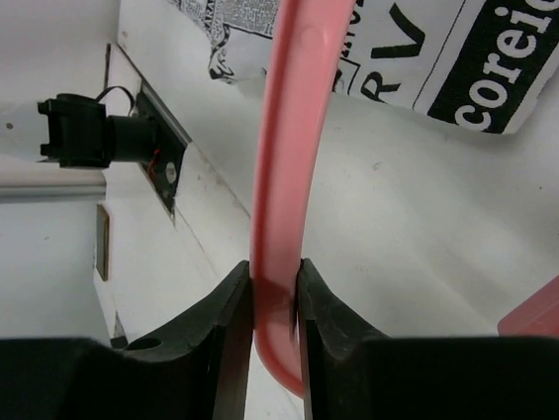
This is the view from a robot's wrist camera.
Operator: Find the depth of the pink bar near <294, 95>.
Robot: 9.6 cm.
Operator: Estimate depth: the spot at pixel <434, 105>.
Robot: 16.0 cm.
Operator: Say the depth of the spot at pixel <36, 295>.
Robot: 98.7 cm.
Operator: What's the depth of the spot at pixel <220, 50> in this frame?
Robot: 31.4 cm.
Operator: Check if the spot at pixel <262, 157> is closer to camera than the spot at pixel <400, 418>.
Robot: No.
